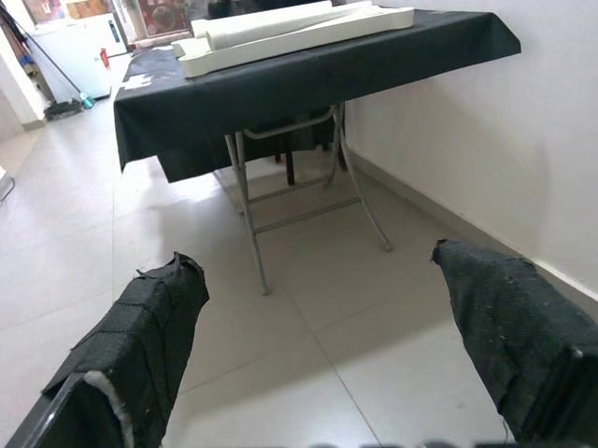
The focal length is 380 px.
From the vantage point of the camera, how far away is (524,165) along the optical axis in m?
0.946

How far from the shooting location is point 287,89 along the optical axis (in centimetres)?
73.5

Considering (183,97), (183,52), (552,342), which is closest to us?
(552,342)

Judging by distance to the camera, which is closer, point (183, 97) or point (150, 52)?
point (183, 97)

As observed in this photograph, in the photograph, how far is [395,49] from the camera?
77.1 centimetres

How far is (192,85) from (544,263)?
95.7cm

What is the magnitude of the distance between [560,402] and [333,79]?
2.495 ft

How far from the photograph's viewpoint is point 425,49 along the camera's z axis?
2.586 ft

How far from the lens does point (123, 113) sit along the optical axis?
67.3cm

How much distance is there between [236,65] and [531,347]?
807mm

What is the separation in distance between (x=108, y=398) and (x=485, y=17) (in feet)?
3.212

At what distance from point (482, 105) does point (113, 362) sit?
1.130 m

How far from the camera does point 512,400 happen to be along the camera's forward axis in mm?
75

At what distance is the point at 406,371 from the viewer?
910 millimetres

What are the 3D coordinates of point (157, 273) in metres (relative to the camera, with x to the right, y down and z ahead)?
(-0.034, 0.011, 0.089)

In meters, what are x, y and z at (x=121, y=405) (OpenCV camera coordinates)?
(-0.031, 0.031, 0.065)

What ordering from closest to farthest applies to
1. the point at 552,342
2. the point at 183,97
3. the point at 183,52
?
1. the point at 552,342
2. the point at 183,97
3. the point at 183,52

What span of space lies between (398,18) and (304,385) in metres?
0.871

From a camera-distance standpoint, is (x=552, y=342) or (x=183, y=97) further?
(x=183, y=97)

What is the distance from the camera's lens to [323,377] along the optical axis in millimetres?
926

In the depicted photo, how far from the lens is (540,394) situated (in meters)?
0.067

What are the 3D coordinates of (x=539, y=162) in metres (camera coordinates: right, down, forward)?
(0.570, -0.149, 0.906)
